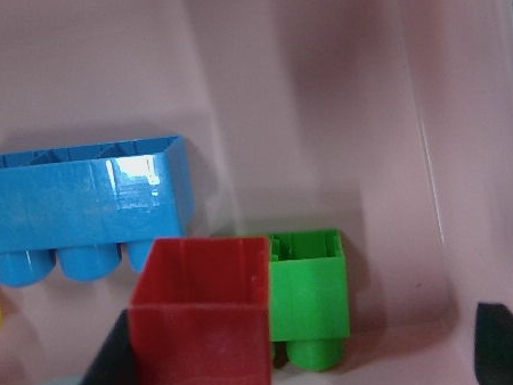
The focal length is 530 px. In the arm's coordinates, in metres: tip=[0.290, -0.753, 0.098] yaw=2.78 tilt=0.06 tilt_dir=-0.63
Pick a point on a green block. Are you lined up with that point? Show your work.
Green block: at (308, 275)
Going straight down, the gripper lands at: (308, 229)
Offset right in the image ≈ 0.000 m
Offset up in the image ≈ -0.012 m
Image right, in the arm's axes = (cos(yaw), sin(yaw)) = (cos(2.78), sin(2.78)) = (-0.935, 0.354)
Image up, in the arm's axes = (-sin(yaw), cos(yaw)) = (-0.354, -0.935)
Move = offset right × image right + offset up × image up = 0.000 × (-0.935, 0.354) + (-0.012) × (-0.354, -0.935) = (0.004, 0.011) m
Goal = tip + move = (0.290, -0.753) + (0.004, 0.011) = (0.294, -0.742) m
Length of the move = √(0.004² + 0.011²) = 0.012 m
Lined up (within 0.02 m)? 0.012 < 0.02, so yes
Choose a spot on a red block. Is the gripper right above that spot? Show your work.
Red block: at (229, 354)
Going straight down, the gripper lands at: (308, 229)
Offset right in the image ≈ -0.019 m
Offset up in the image ≈ 0.006 m (measured in the arm's xy plane; from this camera angle, the point appears below the landing spot)
Image right, in the arm's axes = (cos(yaw), sin(yaw)) = (cos(2.78), sin(2.78)) = (-0.935, 0.354)
Image up, in the arm's axes = (-sin(yaw), cos(yaw)) = (-0.354, -0.935)
Move = offset right × image right + offset up × image up = -0.019 × (-0.935, 0.354) + 0.006 × (-0.354, -0.935) = (0.016, -0.012) m
Goal = tip + move = (0.290, -0.753) + (0.016, -0.012) = (0.306, -0.765) m
Length of the move = √(0.016² + (-0.012)²) = 0.02000 m
Lined up (within 0.02 m)? 0.02000 ≥ 0.02, so no
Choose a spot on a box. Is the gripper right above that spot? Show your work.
Box: at (293, 11)
Going straight down, the gripper lands at: (308, 229)
Offset right in the image ≈ -0.005 m
Offset up in the image ≈ 0.101 m
Image right, in the arm's axes = (cos(yaw), sin(yaw)) = (cos(2.78), sin(2.78)) = (-0.935, 0.354)
Image up, in the arm's axes = (-sin(yaw), cos(yaw)) = (-0.354, -0.935)
Move = offset right × image right + offset up × image up = -0.005 × (-0.935, 0.354) + 0.101 × (-0.354, -0.935) = (-0.031, -0.096) m
Goal = tip + move = (0.290, -0.753) + (-0.031, -0.096) = (0.259, -0.849) m
Length of the move = √((-0.031)² + (-0.096)²) = 0.101 m
Lined up (within 0.02 m)? 0.101 ≥ 0.02, so no
